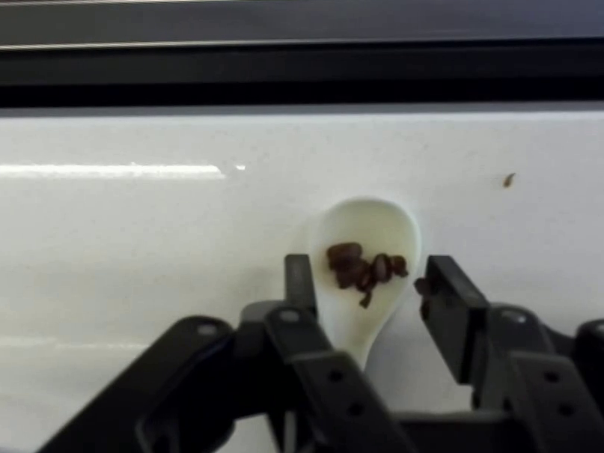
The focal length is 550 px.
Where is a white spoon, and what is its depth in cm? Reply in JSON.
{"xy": [367, 220], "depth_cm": 17.7}
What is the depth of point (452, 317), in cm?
14.4
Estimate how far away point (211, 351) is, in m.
0.111
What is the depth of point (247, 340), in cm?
12.5
